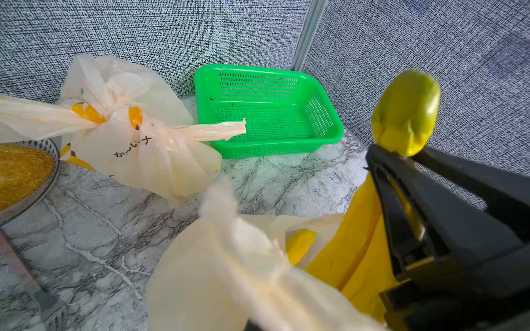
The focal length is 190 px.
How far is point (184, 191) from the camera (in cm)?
29.8
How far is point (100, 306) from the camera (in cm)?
28.0
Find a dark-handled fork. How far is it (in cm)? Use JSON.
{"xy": [54, 315], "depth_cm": 26.3}
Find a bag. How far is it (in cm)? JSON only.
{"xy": [120, 117], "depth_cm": 21.2}
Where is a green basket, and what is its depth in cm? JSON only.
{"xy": [282, 101], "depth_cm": 61.7}
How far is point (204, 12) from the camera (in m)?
0.453
